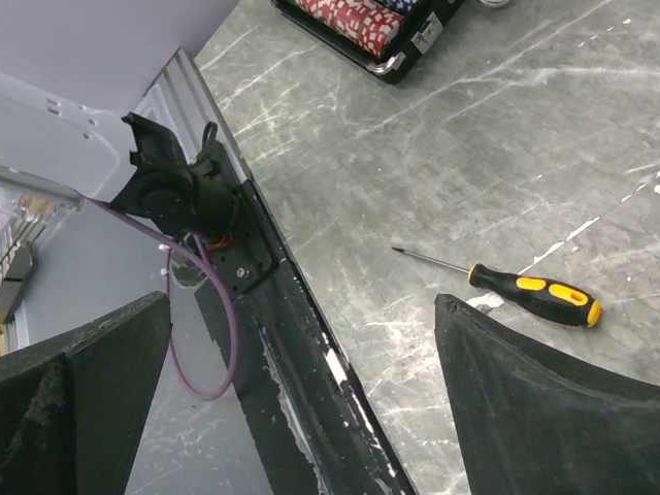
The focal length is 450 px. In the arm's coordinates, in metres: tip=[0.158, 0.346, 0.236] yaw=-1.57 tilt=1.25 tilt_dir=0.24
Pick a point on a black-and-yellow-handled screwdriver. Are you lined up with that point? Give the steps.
Black-and-yellow-handled screwdriver: at (551, 298)
Spot straight below the gripper: (491, 346)
Gap right in the image ≈ 0.047 m
Gap up in the image ≈ 0.026 m
Image right, in the arm's axes = (cos(yaw), sin(yaw)) = (cos(-1.57), sin(-1.57)) = (0.001, -1.000)
Image up, in the arm's axes = (-sin(yaw), cos(yaw)) = (1.000, 0.001)
Move = gap right × image right + gap up × image up = 0.047 × (0.001, -1.000) + 0.026 × (1.000, 0.001) = (0.026, -0.047) m
Target = tip + move = (0.158, 0.346) + (0.026, -0.047) = (0.184, 0.299) m
Distance to move = √(0.026² + (-0.047)²) = 0.054 m
Lined up (within 0.02 m)? 0.054 ≥ 0.02, so no
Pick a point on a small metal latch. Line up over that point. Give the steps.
Small metal latch: at (426, 36)
Spot straight below the gripper: (491, 346)
Gap right in the image ≈ -0.016 m
Gap up in the image ≈ 0.259 m
Image right, in the arm's axes = (cos(yaw), sin(yaw)) = (cos(-1.57), sin(-1.57)) = (0.001, -1.000)
Image up, in the arm's axes = (-sin(yaw), cos(yaw)) = (1.000, 0.001)
Move = gap right × image right + gap up × image up = -0.016 × (0.001, -1.000) + 0.259 × (1.000, 0.001) = (0.259, 0.016) m
Target = tip + move = (0.158, 0.346) + (0.259, 0.016) = (0.417, 0.362) m
Distance to move = √(0.259² + 0.016²) = 0.259 m
Lined up before moving (within 0.02 m)? 0.259 ≥ 0.02, so no
